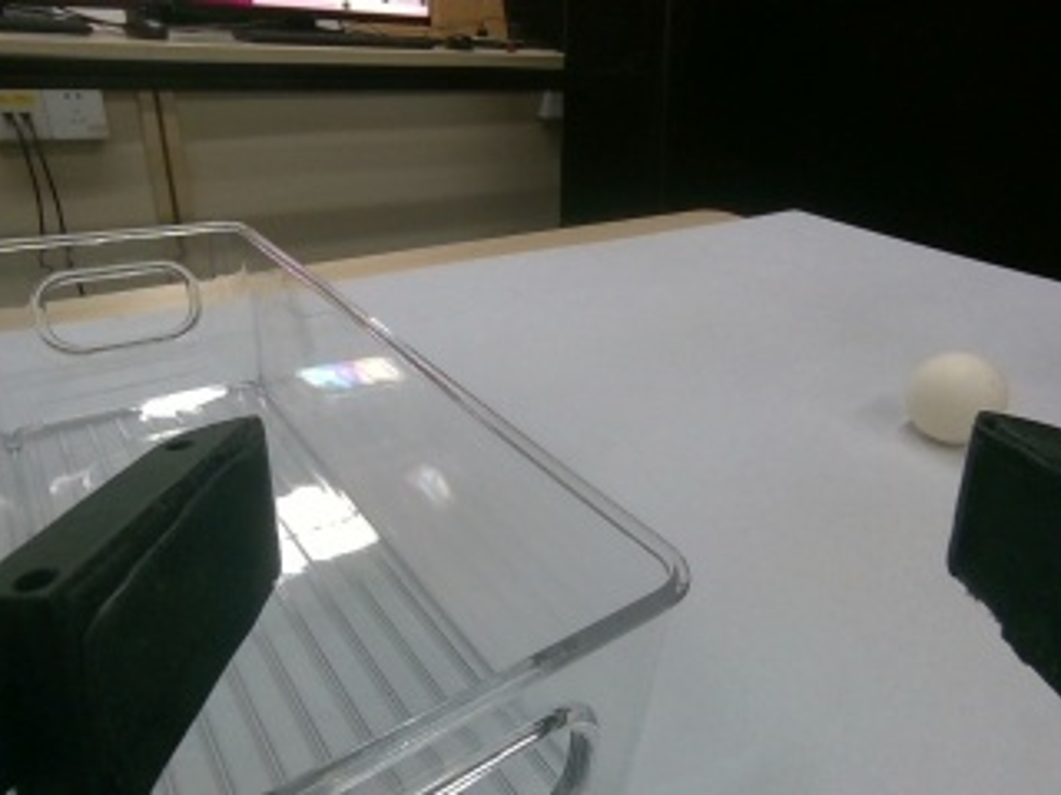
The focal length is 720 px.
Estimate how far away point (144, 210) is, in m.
1.37
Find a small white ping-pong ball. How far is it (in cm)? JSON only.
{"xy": [956, 389], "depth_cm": 30.1}
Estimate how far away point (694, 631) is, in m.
0.21
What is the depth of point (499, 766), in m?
0.11
